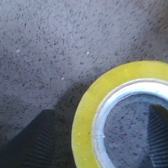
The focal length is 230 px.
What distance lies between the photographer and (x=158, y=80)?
0.597 ft

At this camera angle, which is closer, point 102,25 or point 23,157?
point 23,157

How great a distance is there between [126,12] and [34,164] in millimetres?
204

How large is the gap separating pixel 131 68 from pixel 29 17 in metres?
0.147

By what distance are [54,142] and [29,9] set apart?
0.666 feet

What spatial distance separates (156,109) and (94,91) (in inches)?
3.45

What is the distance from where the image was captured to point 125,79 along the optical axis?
7.36 inches

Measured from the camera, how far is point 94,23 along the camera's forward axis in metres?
0.255

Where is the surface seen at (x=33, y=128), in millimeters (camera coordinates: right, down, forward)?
(-20, 17, 98)

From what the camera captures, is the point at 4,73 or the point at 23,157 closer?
the point at 23,157

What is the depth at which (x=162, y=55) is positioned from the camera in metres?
0.231

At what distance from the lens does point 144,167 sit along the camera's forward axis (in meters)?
0.216

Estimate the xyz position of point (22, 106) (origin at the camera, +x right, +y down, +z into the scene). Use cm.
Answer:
(-6.3, 2.2, 25.4)

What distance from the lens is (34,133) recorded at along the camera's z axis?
93 mm

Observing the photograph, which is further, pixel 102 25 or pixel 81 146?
pixel 102 25

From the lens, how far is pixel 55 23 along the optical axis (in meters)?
0.265

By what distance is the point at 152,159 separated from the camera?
4.36 inches

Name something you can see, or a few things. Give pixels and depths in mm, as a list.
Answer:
- tape (84, 125): 188 mm
